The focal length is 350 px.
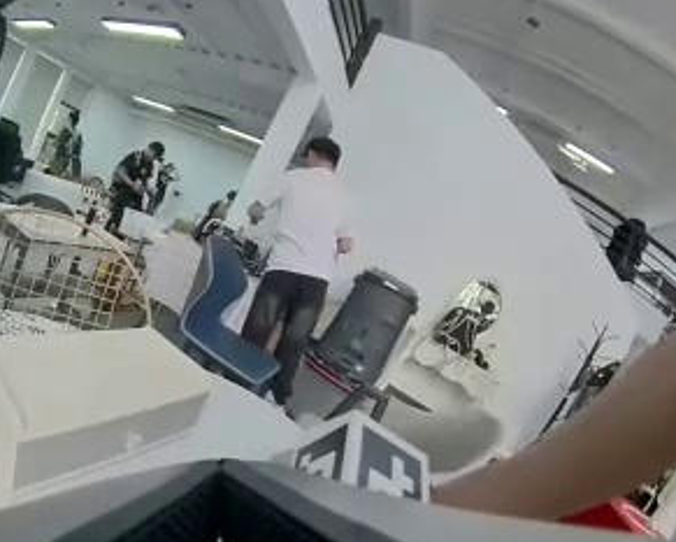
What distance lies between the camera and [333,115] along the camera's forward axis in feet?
12.313

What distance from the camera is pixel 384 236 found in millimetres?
3752

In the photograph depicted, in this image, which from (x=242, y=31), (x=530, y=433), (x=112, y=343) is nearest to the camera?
(x=112, y=343)

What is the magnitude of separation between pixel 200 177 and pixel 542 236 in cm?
453.7

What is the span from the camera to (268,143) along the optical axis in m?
3.090

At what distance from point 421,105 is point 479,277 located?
191.4cm

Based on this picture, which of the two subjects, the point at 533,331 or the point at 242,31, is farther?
the point at 533,331

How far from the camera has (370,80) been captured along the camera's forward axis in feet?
12.834

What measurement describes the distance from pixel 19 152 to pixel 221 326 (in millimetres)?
3916

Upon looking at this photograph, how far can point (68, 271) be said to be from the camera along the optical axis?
5.732 feet

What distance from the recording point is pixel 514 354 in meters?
3.609

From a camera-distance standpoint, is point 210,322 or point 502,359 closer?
point 210,322

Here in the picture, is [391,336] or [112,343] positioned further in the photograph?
[391,336]

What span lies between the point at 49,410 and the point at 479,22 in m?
7.553

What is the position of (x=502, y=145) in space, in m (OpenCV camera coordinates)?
(1.809, -1.319, 3.782)

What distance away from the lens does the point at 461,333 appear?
3.341 m

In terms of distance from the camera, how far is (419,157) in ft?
12.485

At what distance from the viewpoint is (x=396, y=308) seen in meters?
3.086

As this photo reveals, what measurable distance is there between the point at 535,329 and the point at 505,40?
16.981ft

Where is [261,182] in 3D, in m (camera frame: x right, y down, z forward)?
(-0.657, -0.801, 3.065)

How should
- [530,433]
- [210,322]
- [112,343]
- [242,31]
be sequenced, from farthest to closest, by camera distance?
[530,433]
[242,31]
[210,322]
[112,343]

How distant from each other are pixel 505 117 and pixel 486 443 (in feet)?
12.626

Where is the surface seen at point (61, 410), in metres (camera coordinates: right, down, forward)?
(-0.222, 0.119, 0.216)
